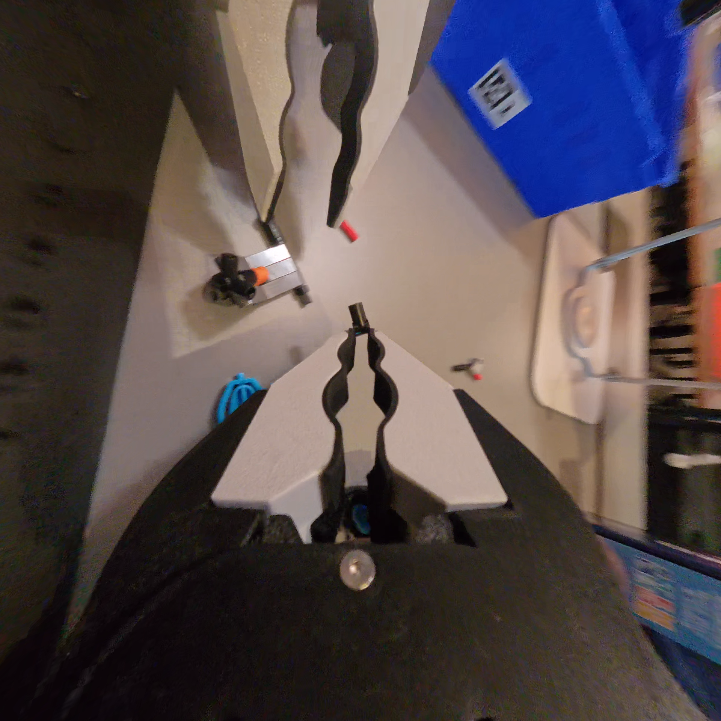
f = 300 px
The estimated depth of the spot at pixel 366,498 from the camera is 7.2 inches.
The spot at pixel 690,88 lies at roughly 53.4 inches from the camera.
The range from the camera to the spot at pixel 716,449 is 39.3 inches.
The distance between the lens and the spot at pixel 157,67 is 5.2 inches.
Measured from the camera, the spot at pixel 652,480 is 43.7 inches away.
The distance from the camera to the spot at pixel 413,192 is 9.2 inches.
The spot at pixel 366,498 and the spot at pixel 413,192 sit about 8.7 inches from each other.
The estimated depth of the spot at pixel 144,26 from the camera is 5.0 inches.
